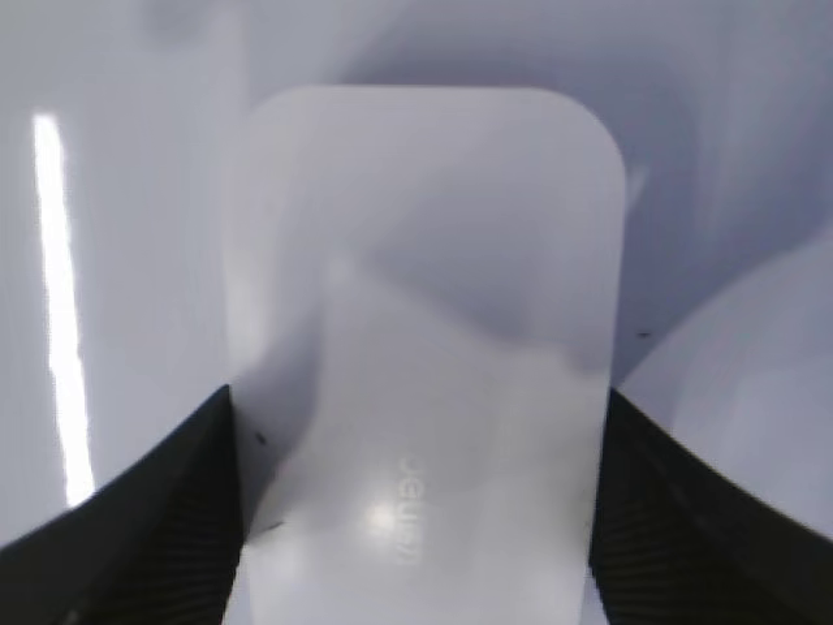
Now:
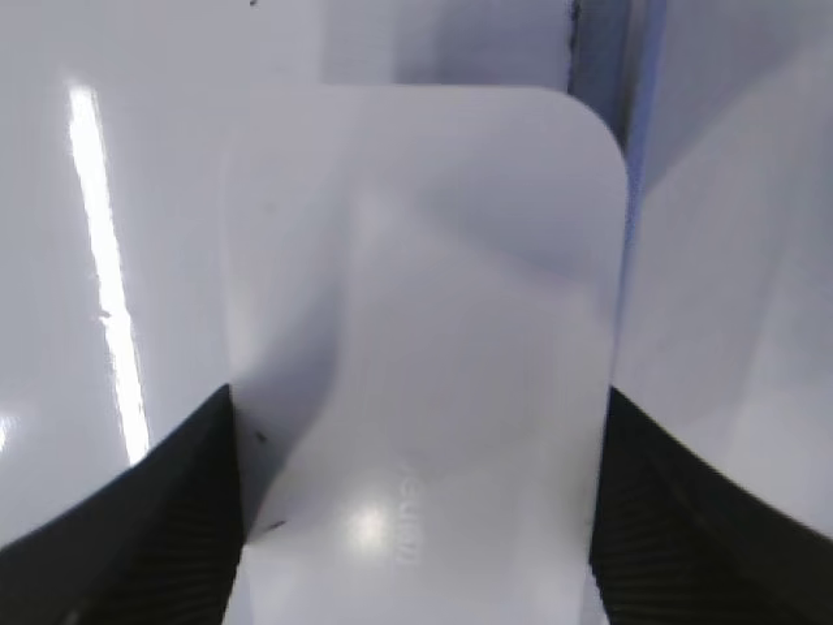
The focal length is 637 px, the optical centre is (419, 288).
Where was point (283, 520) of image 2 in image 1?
moved
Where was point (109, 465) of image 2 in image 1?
out of view
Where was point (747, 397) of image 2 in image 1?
out of view
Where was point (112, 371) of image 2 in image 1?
out of view
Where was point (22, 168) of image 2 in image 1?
hidden
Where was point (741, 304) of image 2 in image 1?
out of view
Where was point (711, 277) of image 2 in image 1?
out of view
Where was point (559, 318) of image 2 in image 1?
out of view
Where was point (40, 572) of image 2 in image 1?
on the gripper
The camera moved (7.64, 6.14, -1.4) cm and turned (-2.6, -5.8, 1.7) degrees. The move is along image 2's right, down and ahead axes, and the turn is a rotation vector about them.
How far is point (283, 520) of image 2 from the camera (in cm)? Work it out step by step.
Same point in image 1: it moved, so can't triangulate
Depth by eye ~ 10.9 cm
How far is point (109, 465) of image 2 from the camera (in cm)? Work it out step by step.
Same point in image 1: out of view, so can't triangulate
Depth by eye ~ 18.7 cm
